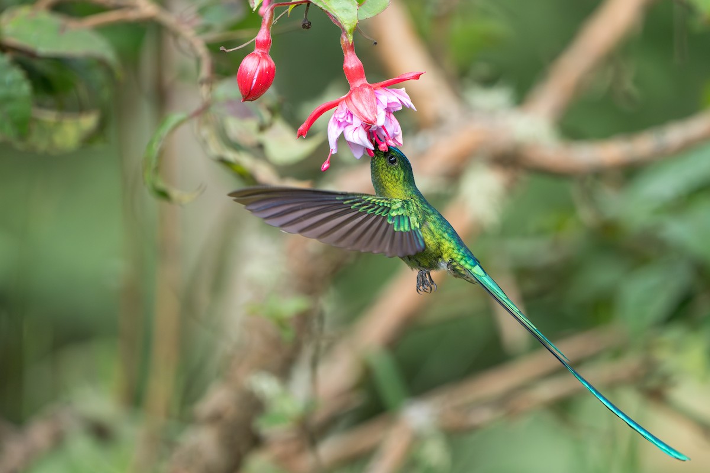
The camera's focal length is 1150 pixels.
the green hummingbird seen at (400, 239) major axis length (cm): 20.5
the green leaf seen at (155, 162) distance to camera (cm): 46.8
